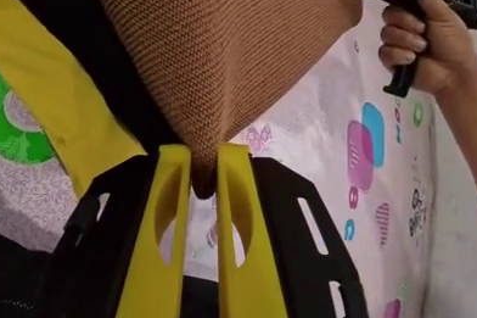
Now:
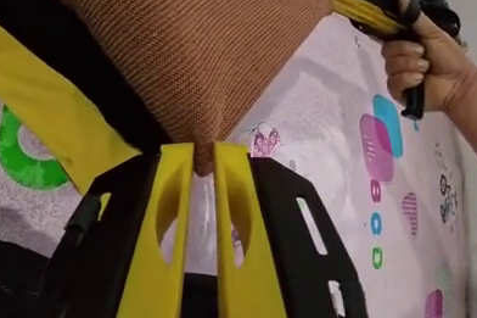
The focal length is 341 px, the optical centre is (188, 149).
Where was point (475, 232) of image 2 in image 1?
[438, 248]
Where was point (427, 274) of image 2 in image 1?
[389, 284]
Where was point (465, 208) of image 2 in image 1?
[432, 224]
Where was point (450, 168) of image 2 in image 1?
[424, 183]
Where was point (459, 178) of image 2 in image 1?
[431, 194]
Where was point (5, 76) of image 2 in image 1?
out of view
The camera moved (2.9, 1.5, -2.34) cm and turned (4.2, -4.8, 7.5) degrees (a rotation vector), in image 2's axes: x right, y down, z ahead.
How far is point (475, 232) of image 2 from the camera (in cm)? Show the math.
Same point in image 1: (438, 248)
Lens distortion: too large to triangulate
Depth by eye ≈ 106.0 cm
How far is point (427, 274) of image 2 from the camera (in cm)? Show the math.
Same point in image 1: (389, 284)
Lens distortion: too large to triangulate
Depth by eye ≈ 84.1 cm
